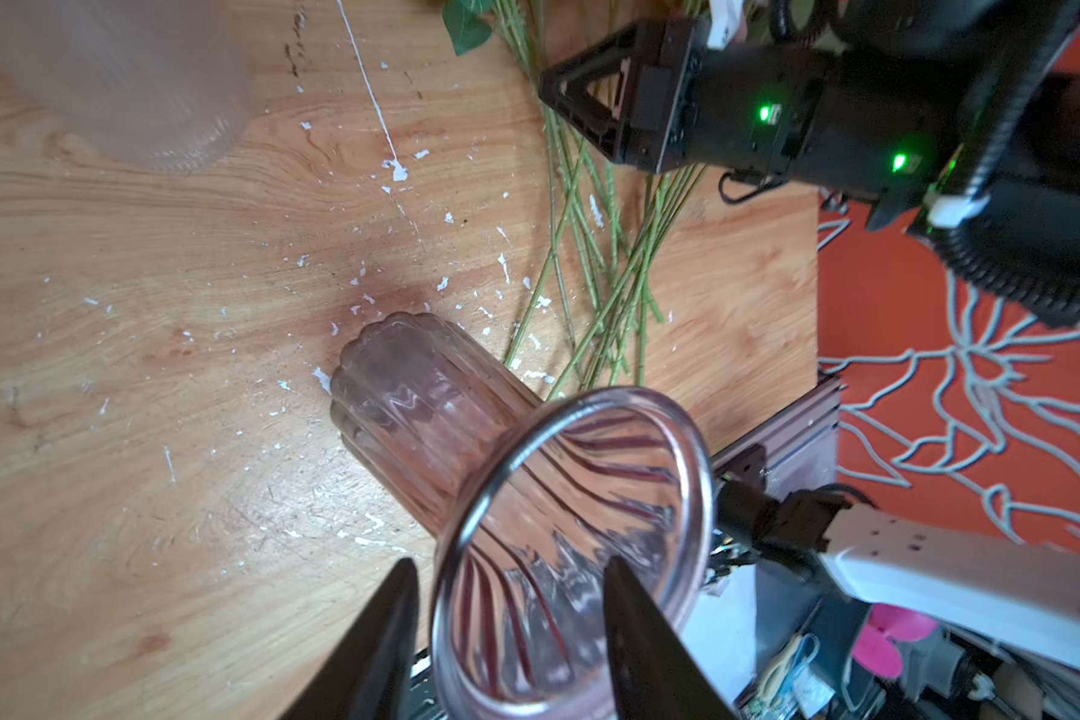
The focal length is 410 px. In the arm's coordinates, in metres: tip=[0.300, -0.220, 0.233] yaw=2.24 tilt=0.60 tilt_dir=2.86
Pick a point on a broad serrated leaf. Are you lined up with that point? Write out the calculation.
Broad serrated leaf: at (468, 29)
Spot straight below the gripper: (349, 388)
Offset right in the picture ≈ 0.071 m
Offset up in the picture ≈ 0.209 m
Picture right, in the arm's axes = (cos(yaw), sin(yaw)) = (cos(2.24), sin(2.24)) = (-0.620, 0.784)
Picture up, in the arm's axes = (-sin(yaw), cos(yaw)) = (-0.784, -0.620)
Move = offset right · picture right + offset up · picture up = 0.071 · (-0.620, 0.784) + 0.209 · (-0.784, -0.620) = (-0.208, -0.074) m
Target = tip + move = (0.300, -0.220) + (-0.208, -0.074) = (0.092, -0.294) m
Distance to move = √((-0.208)² + (-0.074)²) = 0.221 m
Lined up (within 0.02 m)? 0.221 ≥ 0.02, so no
